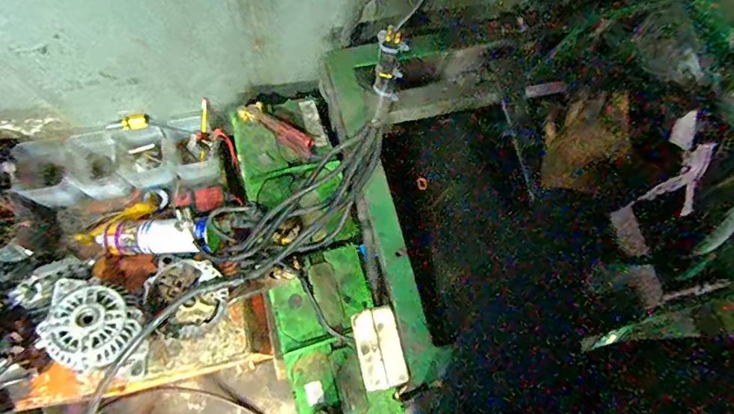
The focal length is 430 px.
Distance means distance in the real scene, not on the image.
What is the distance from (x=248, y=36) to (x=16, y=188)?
52.5cm

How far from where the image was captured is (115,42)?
0.67m

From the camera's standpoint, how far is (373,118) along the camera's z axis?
0.63 m

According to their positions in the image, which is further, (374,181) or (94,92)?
(94,92)

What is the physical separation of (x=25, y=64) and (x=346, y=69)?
1.637 ft

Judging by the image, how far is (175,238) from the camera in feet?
2.63

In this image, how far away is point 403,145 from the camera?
2.075 feet

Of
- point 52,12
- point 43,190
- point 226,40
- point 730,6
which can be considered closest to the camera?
point 730,6

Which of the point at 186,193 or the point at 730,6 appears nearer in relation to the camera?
the point at 730,6

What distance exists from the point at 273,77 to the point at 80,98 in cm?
34.0

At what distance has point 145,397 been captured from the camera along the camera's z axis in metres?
1.17

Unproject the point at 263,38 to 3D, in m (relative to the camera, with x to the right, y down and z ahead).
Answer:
(-0.177, -0.286, 0.732)

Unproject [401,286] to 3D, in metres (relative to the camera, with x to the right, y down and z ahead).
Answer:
(0.047, 0.109, 0.591)

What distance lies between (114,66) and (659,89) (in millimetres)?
767

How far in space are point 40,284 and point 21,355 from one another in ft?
0.38

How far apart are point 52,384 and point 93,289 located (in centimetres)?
20.9

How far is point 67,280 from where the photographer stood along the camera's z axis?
0.73 metres

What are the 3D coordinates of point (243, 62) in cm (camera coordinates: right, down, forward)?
(-22.3, -26.1, 77.7)

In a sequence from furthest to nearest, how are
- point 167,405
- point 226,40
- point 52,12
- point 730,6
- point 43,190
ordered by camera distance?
1. point 167,405
2. point 43,190
3. point 226,40
4. point 52,12
5. point 730,6

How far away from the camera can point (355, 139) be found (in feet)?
2.12

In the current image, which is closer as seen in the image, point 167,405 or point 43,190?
point 43,190

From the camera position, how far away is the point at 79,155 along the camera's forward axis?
0.87 m

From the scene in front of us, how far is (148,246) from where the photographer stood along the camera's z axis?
0.79 metres
